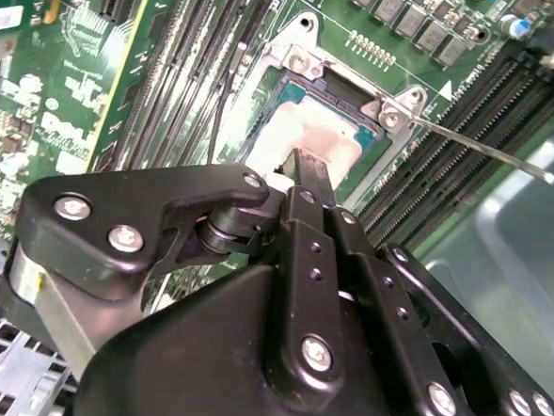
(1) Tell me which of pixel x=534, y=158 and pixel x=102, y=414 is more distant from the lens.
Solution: pixel x=534, y=158
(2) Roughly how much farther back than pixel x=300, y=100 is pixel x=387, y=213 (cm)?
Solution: roughly 3.6 cm
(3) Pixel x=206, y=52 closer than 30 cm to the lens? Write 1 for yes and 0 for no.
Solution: 1
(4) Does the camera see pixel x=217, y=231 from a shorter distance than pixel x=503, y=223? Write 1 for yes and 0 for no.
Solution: 1
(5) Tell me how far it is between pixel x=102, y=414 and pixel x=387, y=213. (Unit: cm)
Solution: roughly 16.6 cm
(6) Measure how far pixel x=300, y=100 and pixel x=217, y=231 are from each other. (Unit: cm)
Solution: roughly 7.4 cm
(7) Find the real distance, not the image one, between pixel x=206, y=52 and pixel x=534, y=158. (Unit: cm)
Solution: roughly 15.7 cm
